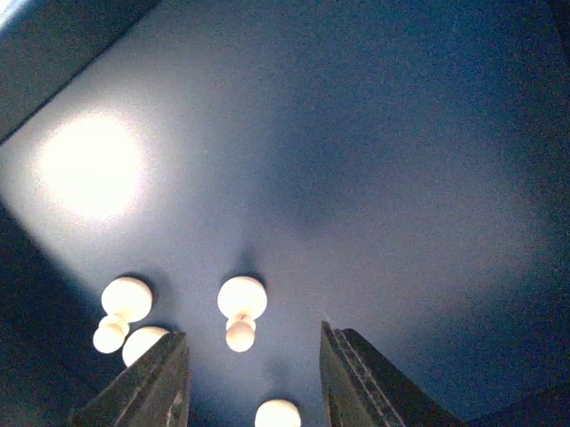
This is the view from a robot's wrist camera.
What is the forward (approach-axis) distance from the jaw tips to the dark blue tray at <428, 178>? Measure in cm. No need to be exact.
Counting only the direction the gripper points, the dark blue tray at <428, 178> is ahead of the jaw tips by 3cm.
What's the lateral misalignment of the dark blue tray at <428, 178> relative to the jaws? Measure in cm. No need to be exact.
Taken left-right from the claw, the dark blue tray at <428, 178> is located 5cm right.
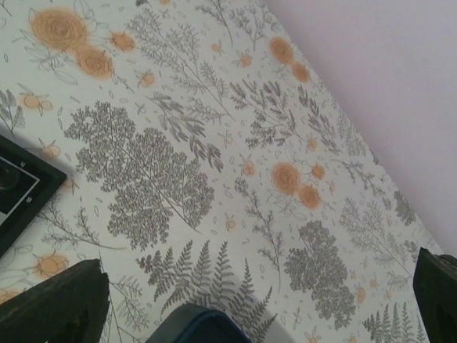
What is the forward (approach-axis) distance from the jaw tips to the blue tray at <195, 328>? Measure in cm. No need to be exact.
Counting only the direction the gripper points, the blue tray at <195, 328> is ahead of the jaw tips by 10cm.
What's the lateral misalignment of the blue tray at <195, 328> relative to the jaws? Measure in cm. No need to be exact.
Taken left-right from the claw, the blue tray at <195, 328> is located 5cm left.
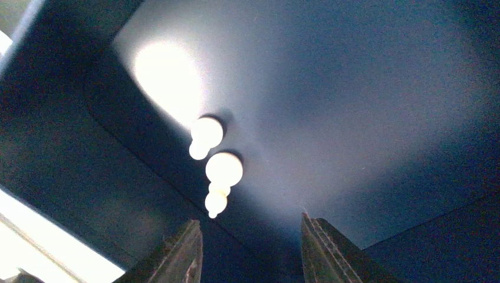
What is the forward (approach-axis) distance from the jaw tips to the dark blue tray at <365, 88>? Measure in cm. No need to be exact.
Counting only the direction the gripper points, the dark blue tray at <365, 88> is ahead of the jaw tips by 5cm.
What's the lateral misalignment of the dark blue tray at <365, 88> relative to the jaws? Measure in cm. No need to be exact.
Taken left-right from the claw, the dark blue tray at <365, 88> is located 5cm right.
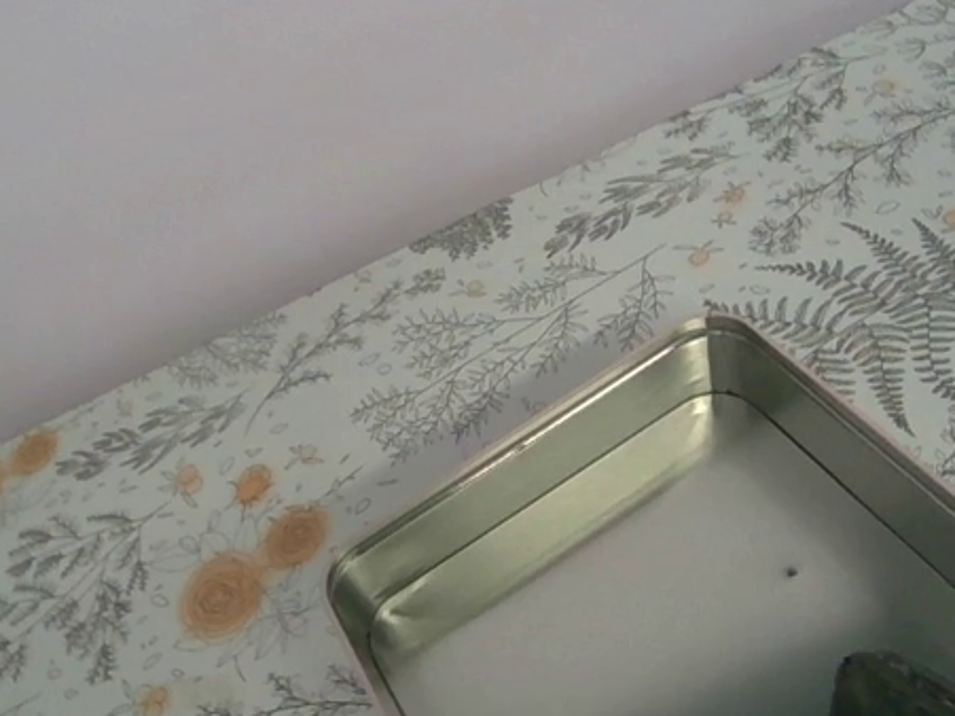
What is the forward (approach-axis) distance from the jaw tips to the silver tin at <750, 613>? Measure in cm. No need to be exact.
Counting only the direction the gripper points, the silver tin at <750, 613> is ahead of the jaw tips by 19cm.
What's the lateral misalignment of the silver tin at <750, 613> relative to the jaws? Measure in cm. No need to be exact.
Taken left-right from the claw, the silver tin at <750, 613> is located 13cm right.
